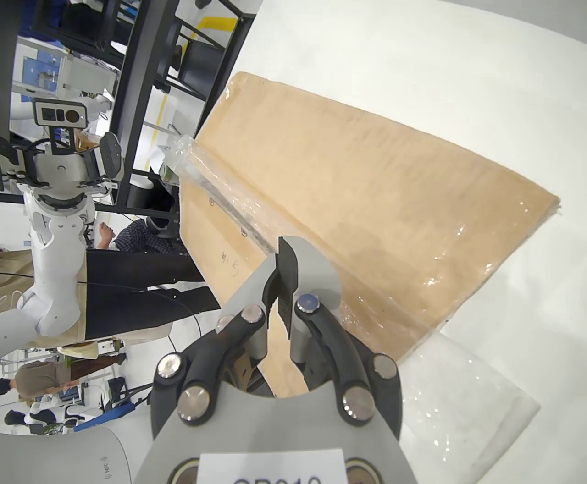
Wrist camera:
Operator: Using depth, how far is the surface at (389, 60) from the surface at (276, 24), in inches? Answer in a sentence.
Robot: A string stretched from the surface at (389, 60) to the surface at (276, 24) would measure 10.6 in.
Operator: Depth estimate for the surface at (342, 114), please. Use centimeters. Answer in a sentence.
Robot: The camera sees the surface at (342, 114) at a depth of 15.9 cm.
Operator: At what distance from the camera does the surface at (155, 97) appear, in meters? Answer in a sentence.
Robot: The surface at (155, 97) appears at a camera distance of 1.993 m.
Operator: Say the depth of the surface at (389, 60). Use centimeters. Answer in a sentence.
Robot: The surface at (389, 60) appears at a camera distance of 28.7 cm.
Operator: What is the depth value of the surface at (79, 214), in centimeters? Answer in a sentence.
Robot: The z-distance from the camera to the surface at (79, 214) is 36.2 cm.
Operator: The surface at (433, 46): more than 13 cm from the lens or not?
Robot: Yes.
